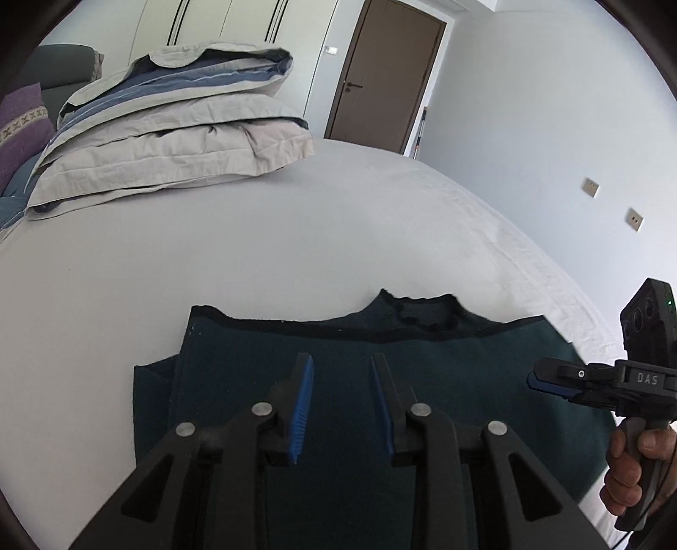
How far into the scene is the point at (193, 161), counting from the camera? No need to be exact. Along the camera's viewing axis, the point at (193, 161) is 38 cm out.
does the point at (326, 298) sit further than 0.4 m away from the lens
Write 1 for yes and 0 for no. 0
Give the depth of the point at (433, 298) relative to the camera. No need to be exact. The distance between the lens and the point at (433, 298) is 30 cm.
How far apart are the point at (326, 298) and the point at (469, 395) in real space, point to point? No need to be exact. Measured point to point, the point at (326, 298) and the point at (469, 395) are 17 cm apart.
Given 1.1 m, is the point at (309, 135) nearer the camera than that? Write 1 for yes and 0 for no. 1
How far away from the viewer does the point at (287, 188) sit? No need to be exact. Seen from the camera, the point at (287, 188) lies at a depth of 48 cm.
